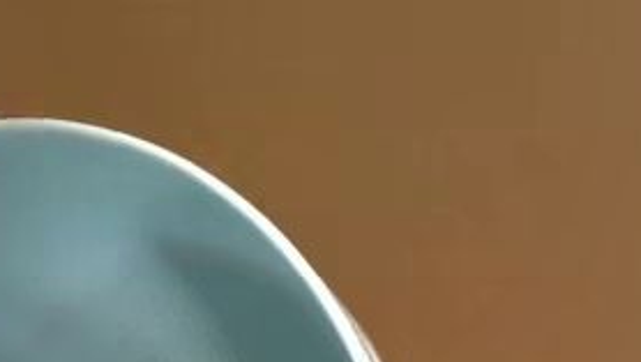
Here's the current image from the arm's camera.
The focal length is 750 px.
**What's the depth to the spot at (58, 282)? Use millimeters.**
119 millimeters.

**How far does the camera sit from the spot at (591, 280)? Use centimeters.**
48.5 centimeters.

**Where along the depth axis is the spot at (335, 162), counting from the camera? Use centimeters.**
43.5 centimeters.

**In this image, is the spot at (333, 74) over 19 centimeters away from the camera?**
Yes.

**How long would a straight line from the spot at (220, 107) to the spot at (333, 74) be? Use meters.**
0.065 meters.

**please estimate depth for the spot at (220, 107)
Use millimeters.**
417 millimeters.

